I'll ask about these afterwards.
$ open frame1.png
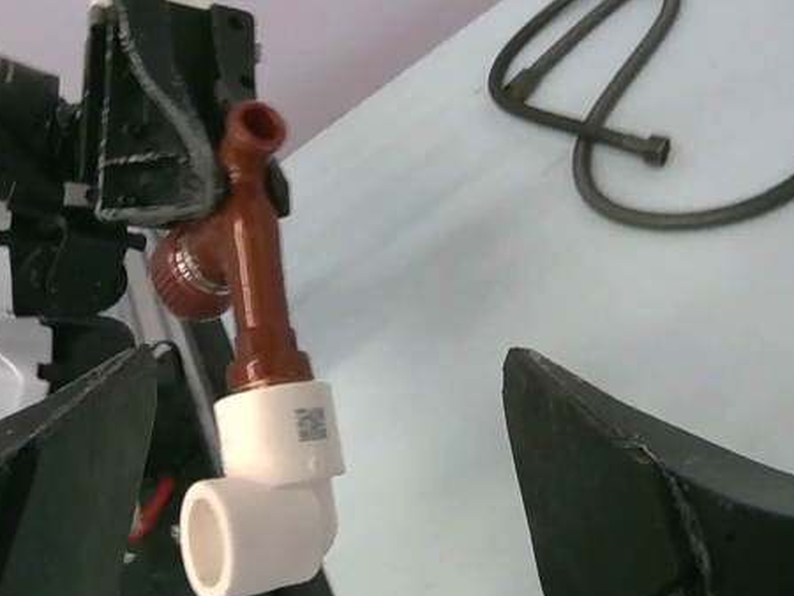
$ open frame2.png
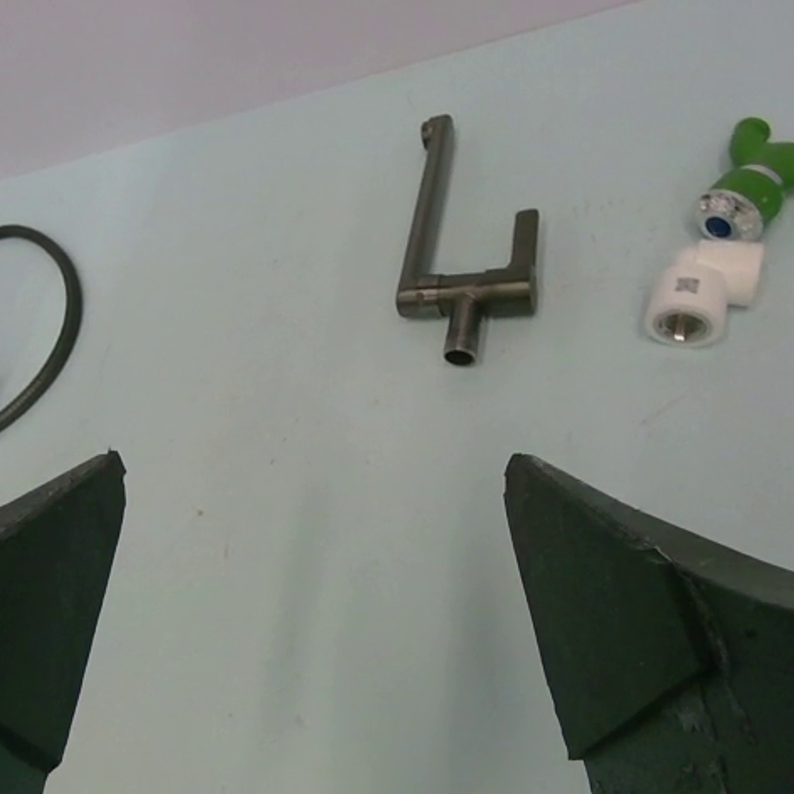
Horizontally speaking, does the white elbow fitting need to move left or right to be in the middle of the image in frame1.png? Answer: right
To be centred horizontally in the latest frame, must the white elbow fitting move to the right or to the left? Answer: left
